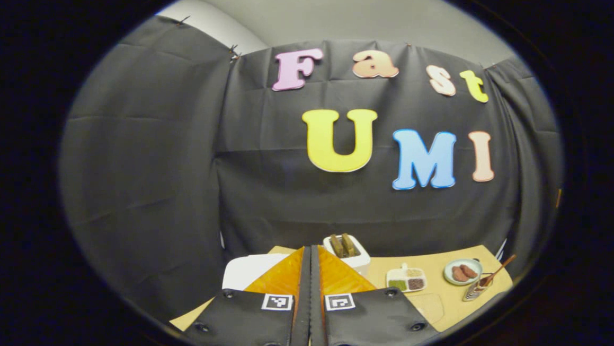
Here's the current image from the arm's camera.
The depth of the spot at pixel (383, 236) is 80.5 cm.
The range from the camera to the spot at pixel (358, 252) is 56.1 cm.
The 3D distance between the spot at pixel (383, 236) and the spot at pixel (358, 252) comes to 33.4 cm.
